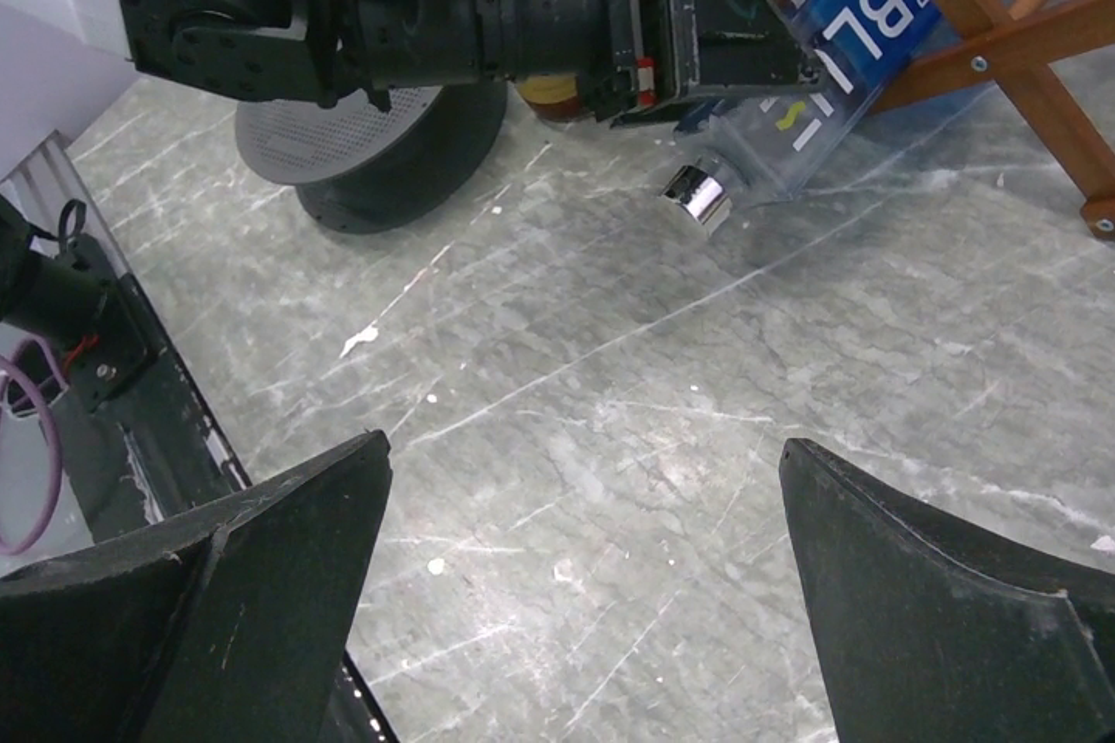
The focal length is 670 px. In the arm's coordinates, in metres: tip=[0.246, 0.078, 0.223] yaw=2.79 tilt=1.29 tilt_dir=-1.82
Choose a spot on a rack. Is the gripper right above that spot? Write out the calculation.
Rack: pixel (1056, 121)
Spot straight below the gripper: (735, 566)
Offset right in the picture ~ 0.171 m
Offset up in the picture ~ 0.187 m
Picture right, in the arm's axes = (cos(yaw), sin(yaw)) = (cos(2.79), sin(2.79)) = (-0.939, 0.344)
Picture up, in the arm's axes = (-sin(yaw), cos(yaw)) = (-0.344, -0.939)
Move = offset right * picture right + offset up * picture up = 0.171 * (-0.939, 0.344) + 0.187 * (-0.344, -0.939) = (-0.225, -0.117) m
Target = tip + move = (0.246, 0.078) + (-0.225, -0.117) = (0.021, -0.039) m
Distance to move = sqrt((-0.225)**2 + (-0.117)**2) = 0.254 m
Lined up (within 0.02 m)? 0.254 >= 0.02, so no
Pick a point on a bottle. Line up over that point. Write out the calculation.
Bottle: pixel (827, 124)
Spot straight below the gripper: (735, 566)
Offset right in the picture ~ 0.070 m
Offset up in the picture ~ 0.192 m
Picture right, in the arm's axes = (cos(yaw), sin(yaw)) = (cos(2.79), sin(2.79)) = (-0.939, 0.344)
Picture up, in the arm's axes = (-sin(yaw), cos(yaw)) = (-0.344, -0.939)
Move = offset right * picture right + offset up * picture up = 0.070 * (-0.939, 0.344) + 0.192 * (-0.344, -0.939) = (-0.132, -0.156) m
Target = tip + move = (0.246, 0.078) + (-0.132, -0.156) = (0.114, -0.078) m
Distance to move = sqrt((-0.132)**2 + (-0.156)**2) = 0.204 m
Lined up to begin with (within 0.02 m)? 0.204 >= 0.02, so no
